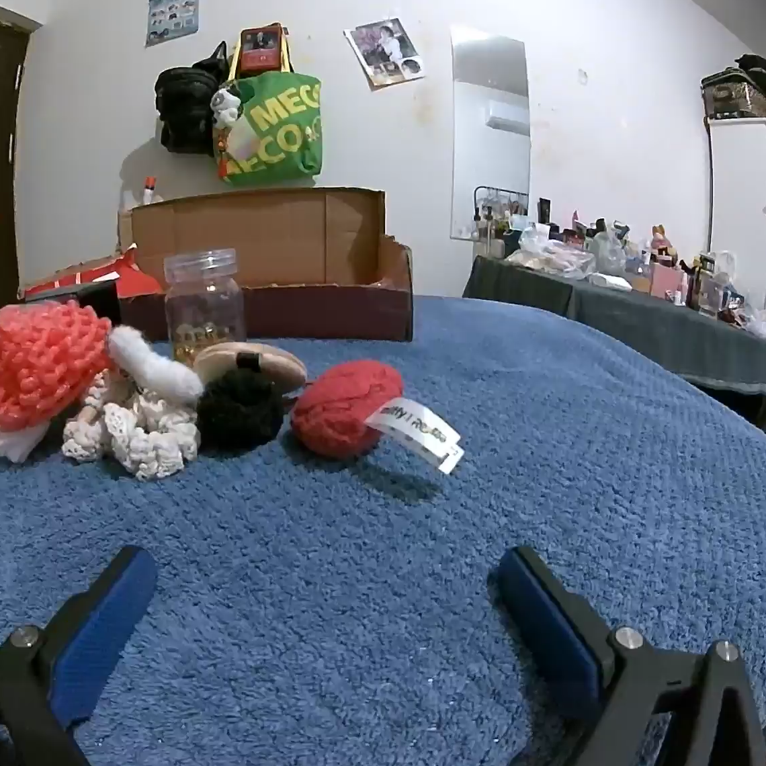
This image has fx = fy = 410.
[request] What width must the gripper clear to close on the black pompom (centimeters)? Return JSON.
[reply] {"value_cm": 3.5}
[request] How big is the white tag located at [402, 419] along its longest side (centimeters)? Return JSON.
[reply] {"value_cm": 3.2}
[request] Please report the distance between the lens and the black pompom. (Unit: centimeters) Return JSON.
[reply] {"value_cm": 15.3}
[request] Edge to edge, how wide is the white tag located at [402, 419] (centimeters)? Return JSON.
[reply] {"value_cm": 1.5}
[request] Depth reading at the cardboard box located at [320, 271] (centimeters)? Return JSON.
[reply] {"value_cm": 51.9}
